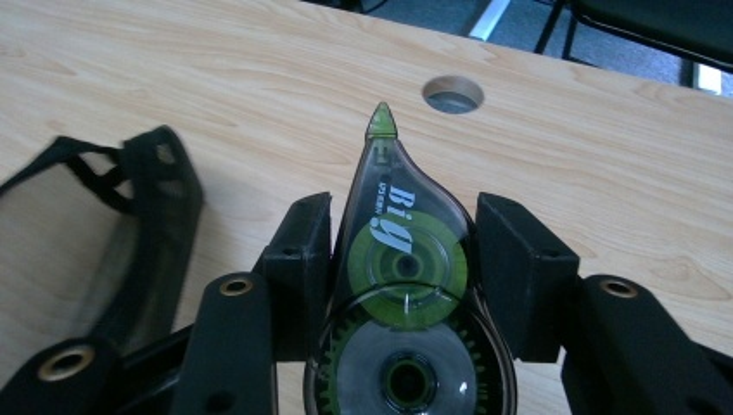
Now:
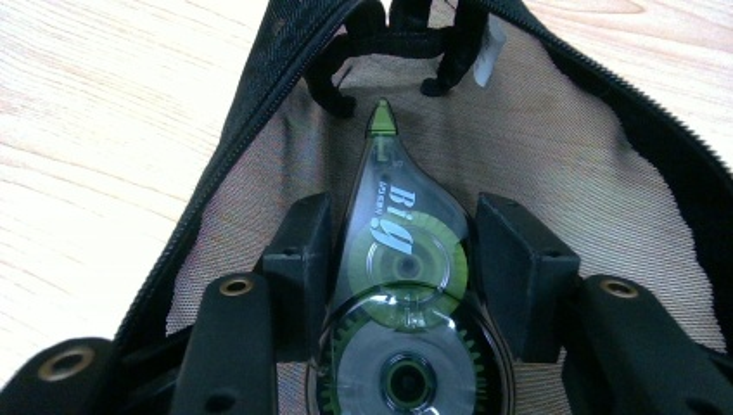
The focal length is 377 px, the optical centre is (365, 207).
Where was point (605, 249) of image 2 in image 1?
hidden
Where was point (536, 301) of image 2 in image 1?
on the gripper
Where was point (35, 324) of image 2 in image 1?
out of view
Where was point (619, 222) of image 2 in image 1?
hidden
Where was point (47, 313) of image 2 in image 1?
out of view
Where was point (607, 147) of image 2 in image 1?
hidden
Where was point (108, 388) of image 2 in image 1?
on the gripper
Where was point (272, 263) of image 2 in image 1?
on the gripper
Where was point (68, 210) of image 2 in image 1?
out of view
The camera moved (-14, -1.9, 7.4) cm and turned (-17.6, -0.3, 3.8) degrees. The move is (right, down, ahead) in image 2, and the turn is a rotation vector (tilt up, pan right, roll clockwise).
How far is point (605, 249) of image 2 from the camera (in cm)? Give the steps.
Same point in image 1: hidden, so can't triangulate
Estimated depth ≈ 13.7 cm
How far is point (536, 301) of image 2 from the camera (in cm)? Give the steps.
Same point in image 1: it moves with the camera, so can't triangulate
Estimated depth ≈ 7.3 cm
